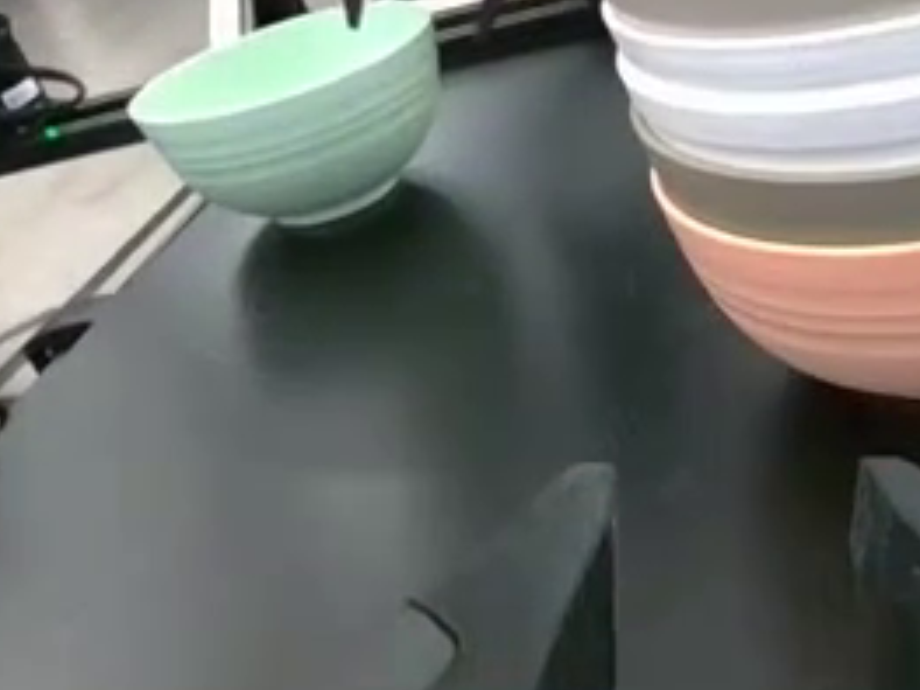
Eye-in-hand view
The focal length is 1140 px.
**Question:** Measure the width of the mint green bowl from the image. Tell me briefly.
**Answer:** It measures about 0.129m.

**Question:** Which of the mint green bowl and the table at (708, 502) is the camera farther from? Tell me briefly.
**Answer:** The mint green bowl.

**Question:** Please give distance of the mint green bowl at (302, 106) from the table. Tell me briefly.
**Answer:** It comes to 0.274m.

